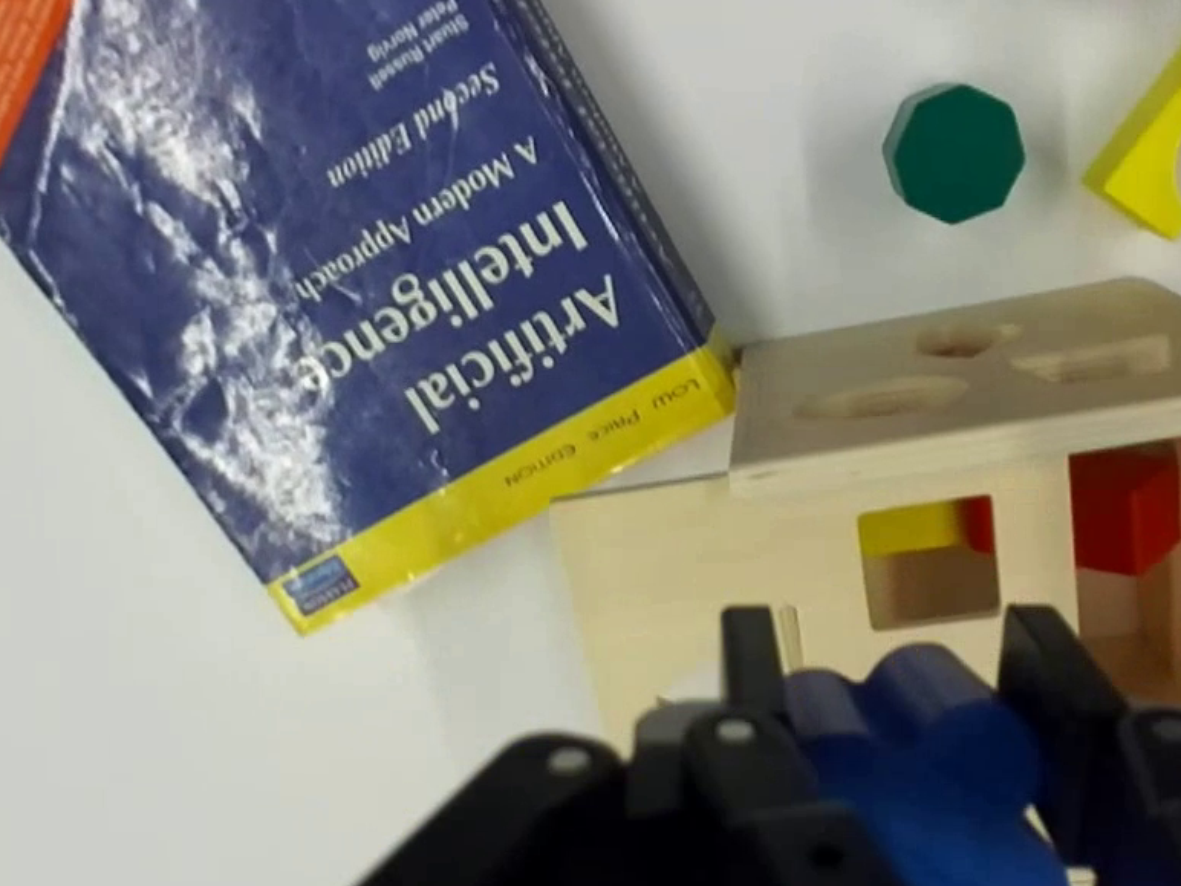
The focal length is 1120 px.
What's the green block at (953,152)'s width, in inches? Approximately 1.7 inches.
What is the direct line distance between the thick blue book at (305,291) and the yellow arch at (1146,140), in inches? Approximately 10.6 inches.
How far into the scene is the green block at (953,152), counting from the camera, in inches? Approximately 13.5 inches.
